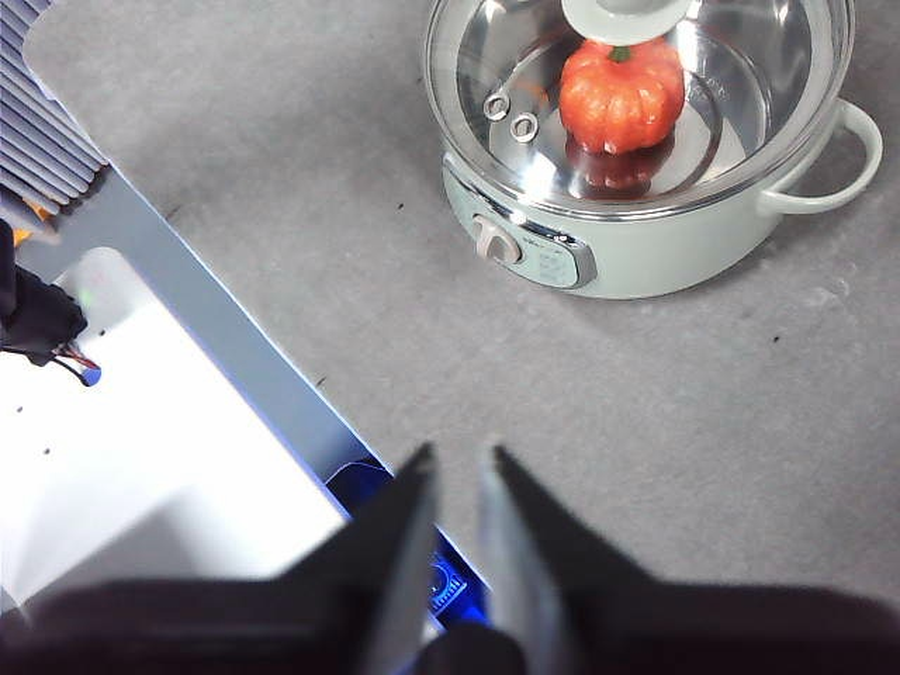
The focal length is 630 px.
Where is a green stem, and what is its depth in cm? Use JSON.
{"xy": [623, 56], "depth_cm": 40.0}
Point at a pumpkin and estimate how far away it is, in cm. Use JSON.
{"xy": [620, 92], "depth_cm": 40.0}
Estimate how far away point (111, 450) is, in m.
0.515
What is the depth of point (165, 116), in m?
0.611
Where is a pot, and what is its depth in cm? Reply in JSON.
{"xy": [767, 62], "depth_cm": 41.3}
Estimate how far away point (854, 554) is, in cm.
38.5
